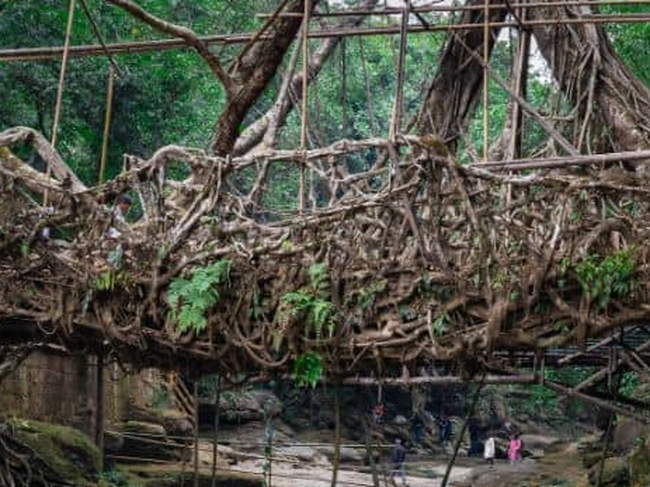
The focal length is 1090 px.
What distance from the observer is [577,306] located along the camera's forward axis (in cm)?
838

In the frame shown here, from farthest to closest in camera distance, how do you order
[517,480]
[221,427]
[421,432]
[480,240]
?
[421,432], [221,427], [517,480], [480,240]

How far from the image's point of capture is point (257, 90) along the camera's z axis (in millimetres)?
11682

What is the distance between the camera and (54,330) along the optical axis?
9.99 meters

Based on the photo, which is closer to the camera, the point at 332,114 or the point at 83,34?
the point at 83,34

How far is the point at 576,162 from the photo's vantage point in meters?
8.01

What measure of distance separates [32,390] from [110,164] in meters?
5.91

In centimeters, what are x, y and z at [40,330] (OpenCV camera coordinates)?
(-265, 81, 1026)

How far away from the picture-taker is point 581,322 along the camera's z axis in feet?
27.3

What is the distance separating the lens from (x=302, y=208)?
9.06 metres

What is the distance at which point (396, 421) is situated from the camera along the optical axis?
31493 mm

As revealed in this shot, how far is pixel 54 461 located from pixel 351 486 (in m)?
5.55

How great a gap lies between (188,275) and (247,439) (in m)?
15.4

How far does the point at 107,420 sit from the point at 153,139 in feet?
16.9

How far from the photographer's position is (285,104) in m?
12.0

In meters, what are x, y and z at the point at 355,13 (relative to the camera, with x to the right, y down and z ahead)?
(0.30, -2.23, 10.49)

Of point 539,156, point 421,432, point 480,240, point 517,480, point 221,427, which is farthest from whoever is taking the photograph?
point 421,432

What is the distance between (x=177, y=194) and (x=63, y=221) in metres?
1.01

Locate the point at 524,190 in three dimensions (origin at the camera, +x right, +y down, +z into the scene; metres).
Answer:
(1.60, -0.43, 8.66)

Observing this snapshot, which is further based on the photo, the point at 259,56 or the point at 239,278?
the point at 259,56

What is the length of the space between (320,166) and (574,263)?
2458 millimetres

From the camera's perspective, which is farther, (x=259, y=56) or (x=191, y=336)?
(x=259, y=56)

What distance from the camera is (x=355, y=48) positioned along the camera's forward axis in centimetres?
2896
